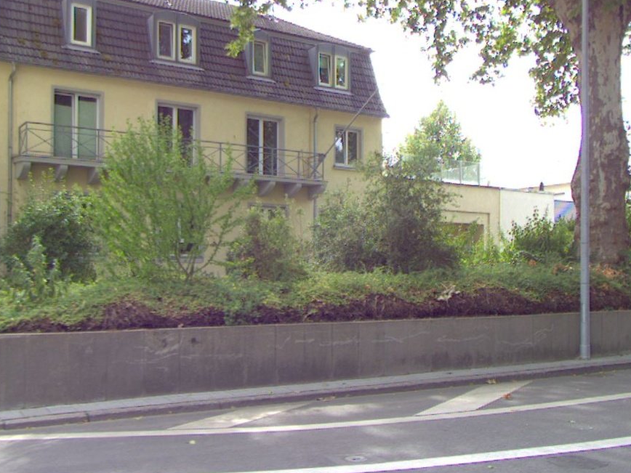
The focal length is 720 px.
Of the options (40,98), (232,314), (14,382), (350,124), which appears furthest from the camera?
(350,124)

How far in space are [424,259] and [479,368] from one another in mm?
2860

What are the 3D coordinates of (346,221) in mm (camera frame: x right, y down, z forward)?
(684, -319, 16754)

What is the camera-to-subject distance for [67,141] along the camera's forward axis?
22.8m

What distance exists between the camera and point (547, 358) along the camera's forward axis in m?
13.0

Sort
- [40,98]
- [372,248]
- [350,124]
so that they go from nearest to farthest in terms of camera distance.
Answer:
1. [372,248]
2. [40,98]
3. [350,124]

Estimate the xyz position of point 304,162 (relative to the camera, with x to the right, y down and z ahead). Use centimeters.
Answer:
(-49, -274, 2793)

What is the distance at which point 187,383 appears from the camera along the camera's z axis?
9274 mm

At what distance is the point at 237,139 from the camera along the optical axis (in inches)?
1032

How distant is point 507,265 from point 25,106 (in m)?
15.4

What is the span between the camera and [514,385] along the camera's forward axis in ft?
34.8

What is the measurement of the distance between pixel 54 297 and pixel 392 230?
723 cm

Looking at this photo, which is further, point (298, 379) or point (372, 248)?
point (372, 248)

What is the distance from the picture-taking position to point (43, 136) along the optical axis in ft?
72.4

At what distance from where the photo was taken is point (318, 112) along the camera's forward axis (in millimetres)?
28504

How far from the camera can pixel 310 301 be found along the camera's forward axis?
35.3 ft

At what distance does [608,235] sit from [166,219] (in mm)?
10868

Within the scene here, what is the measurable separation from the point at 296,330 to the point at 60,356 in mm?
3395

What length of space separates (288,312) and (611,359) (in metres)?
6.68

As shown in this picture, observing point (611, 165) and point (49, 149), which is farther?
point (49, 149)

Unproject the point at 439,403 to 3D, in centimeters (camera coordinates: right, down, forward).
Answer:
(151, 199, 896)

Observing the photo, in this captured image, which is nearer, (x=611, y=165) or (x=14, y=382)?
(x=14, y=382)

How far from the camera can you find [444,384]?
10769 mm
